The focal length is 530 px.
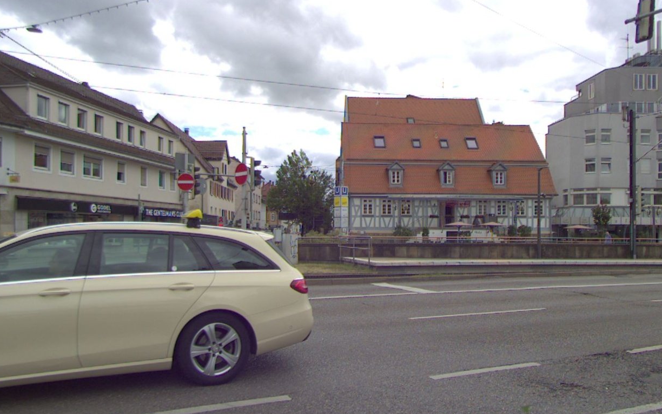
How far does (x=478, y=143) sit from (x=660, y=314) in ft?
138

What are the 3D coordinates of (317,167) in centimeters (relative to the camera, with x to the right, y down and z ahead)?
(-149, -427, 6037)

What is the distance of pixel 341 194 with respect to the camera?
39.9 metres

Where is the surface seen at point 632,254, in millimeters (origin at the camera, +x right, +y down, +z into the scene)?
(14633, 2219, 25419)

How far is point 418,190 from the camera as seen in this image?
45.4 meters

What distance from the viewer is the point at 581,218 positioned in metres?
53.8

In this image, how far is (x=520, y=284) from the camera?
13.3 m

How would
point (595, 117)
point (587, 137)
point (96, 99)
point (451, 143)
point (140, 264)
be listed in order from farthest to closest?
1. point (587, 137)
2. point (595, 117)
3. point (451, 143)
4. point (96, 99)
5. point (140, 264)

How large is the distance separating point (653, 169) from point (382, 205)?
2822 centimetres

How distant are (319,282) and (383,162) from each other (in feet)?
138

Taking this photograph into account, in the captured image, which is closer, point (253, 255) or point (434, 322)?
point (253, 255)

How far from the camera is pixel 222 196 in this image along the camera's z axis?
66.7 metres

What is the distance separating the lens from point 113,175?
38.8 m

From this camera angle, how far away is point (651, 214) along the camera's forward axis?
174 ft

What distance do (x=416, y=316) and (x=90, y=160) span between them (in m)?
33.1

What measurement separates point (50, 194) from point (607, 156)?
50510 mm

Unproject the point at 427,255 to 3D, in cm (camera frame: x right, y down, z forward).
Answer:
(389, 188, 2138)

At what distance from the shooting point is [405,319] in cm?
829

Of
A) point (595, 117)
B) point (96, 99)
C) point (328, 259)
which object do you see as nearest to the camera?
point (328, 259)

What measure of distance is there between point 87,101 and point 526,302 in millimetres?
33890

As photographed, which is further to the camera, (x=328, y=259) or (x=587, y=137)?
(x=587, y=137)

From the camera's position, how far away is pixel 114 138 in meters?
39.2
